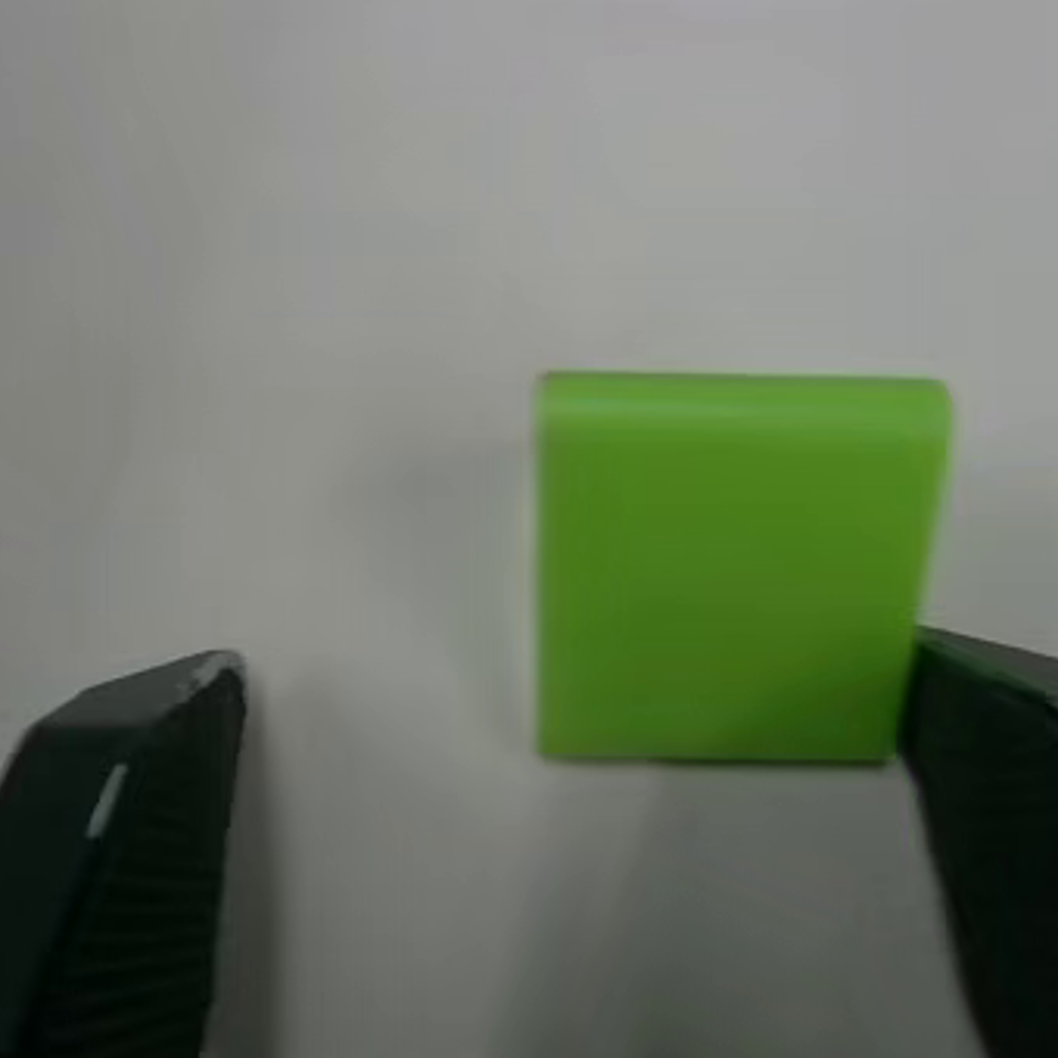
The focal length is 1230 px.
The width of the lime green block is 3.0 centimetres.
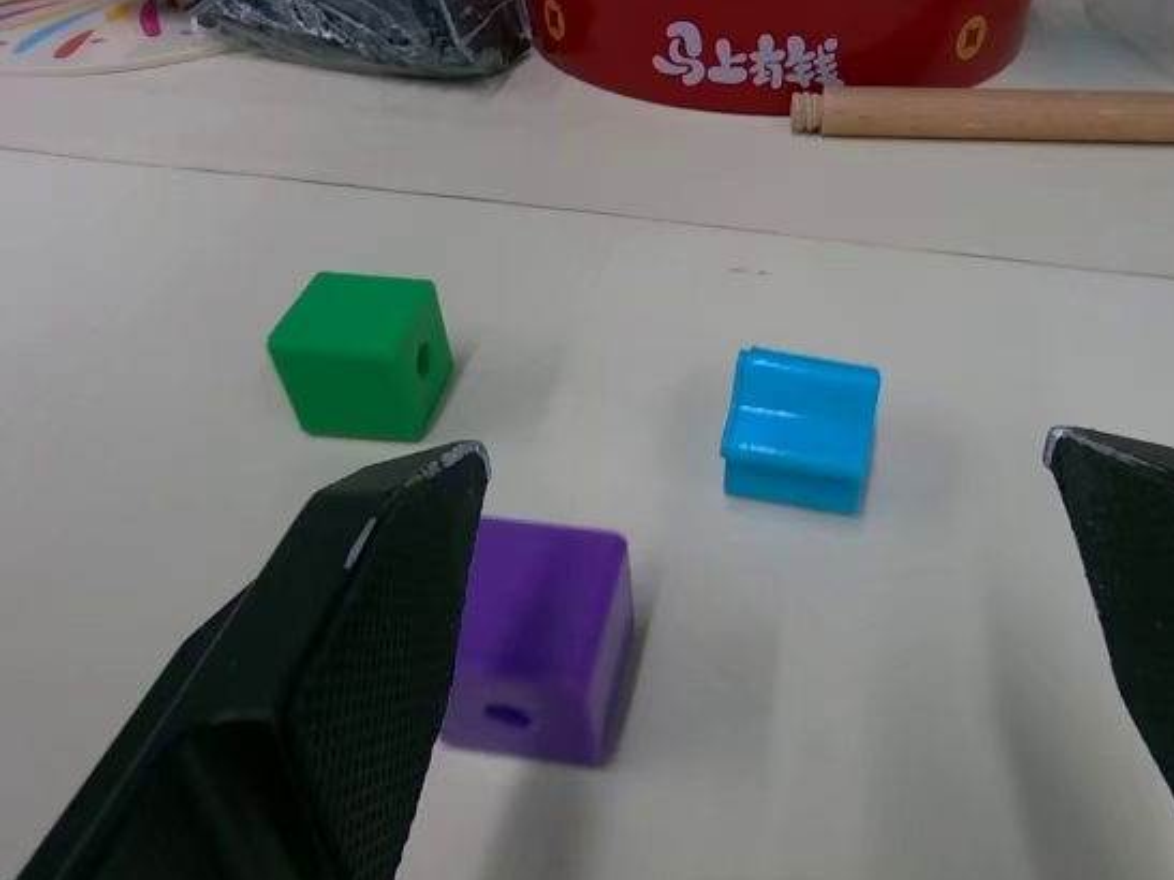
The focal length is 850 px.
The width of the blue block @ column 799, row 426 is 3.1 centimetres.
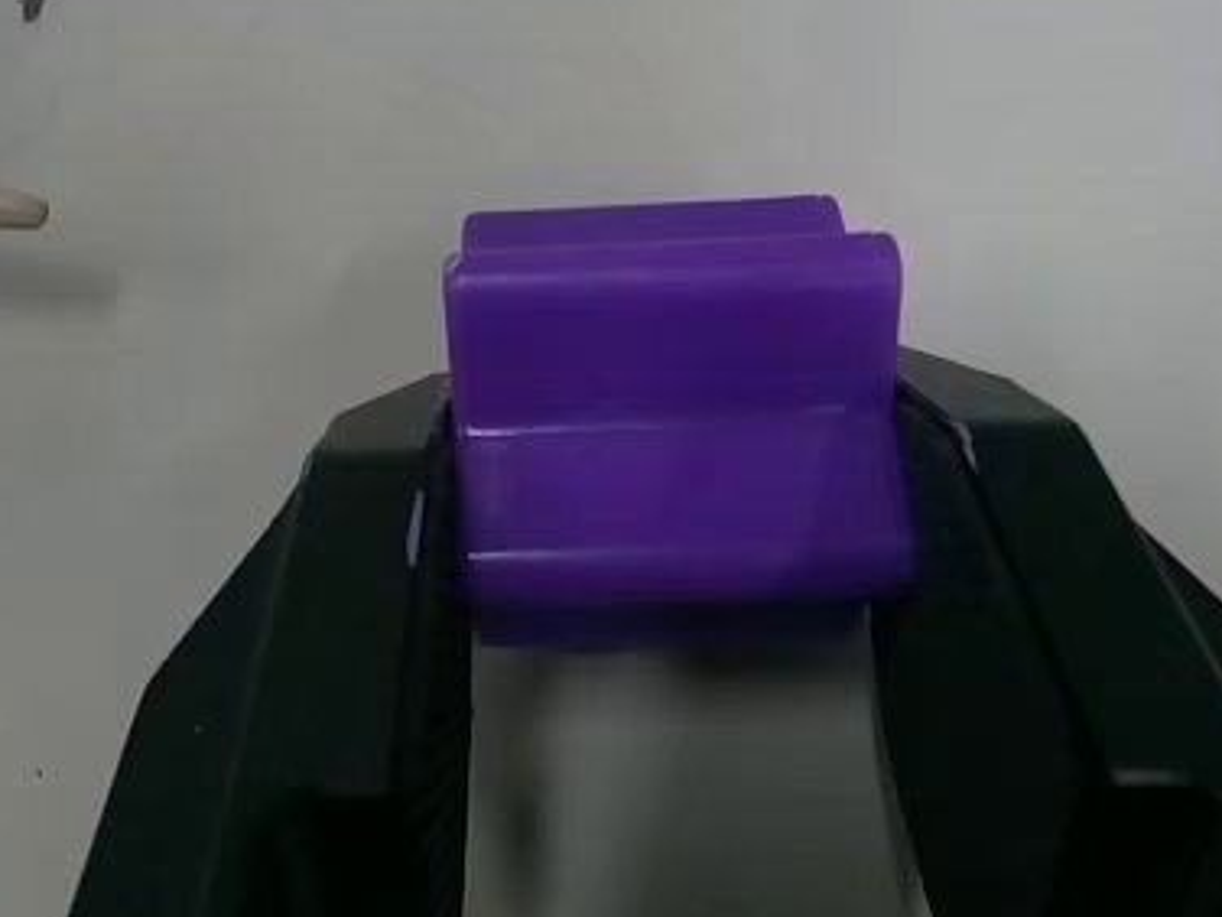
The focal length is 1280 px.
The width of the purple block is 2.9 centimetres.
